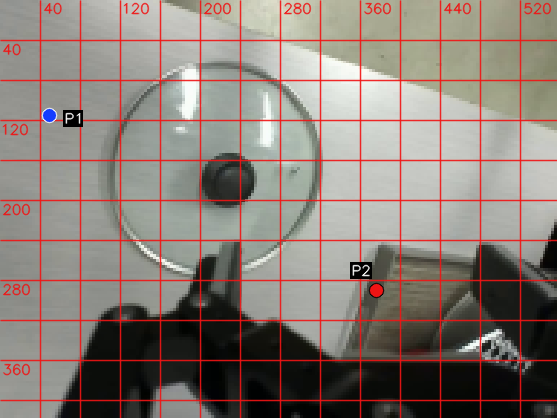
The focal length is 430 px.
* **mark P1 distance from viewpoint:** 41.7 cm.
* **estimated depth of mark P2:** 59.7 cm.
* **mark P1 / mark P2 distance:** 45.2 cm.
